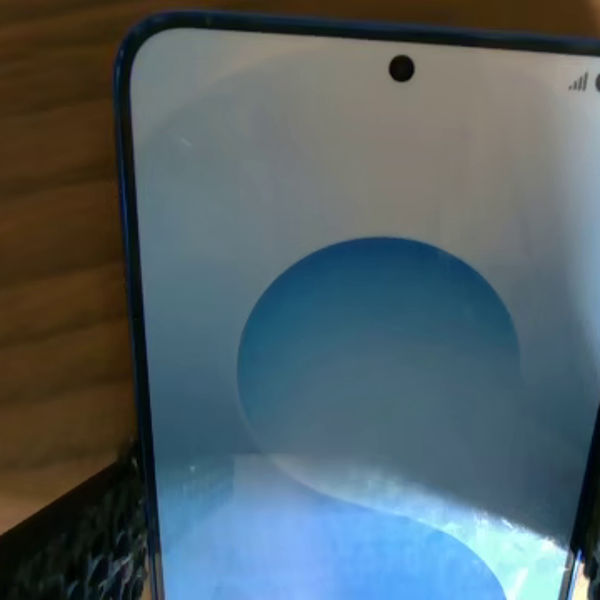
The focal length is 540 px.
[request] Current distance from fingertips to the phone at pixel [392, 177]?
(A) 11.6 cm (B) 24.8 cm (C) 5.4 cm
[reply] (C)
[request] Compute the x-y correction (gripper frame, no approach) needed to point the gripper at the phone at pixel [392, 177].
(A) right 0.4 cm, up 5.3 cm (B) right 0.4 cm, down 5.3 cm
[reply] (A)
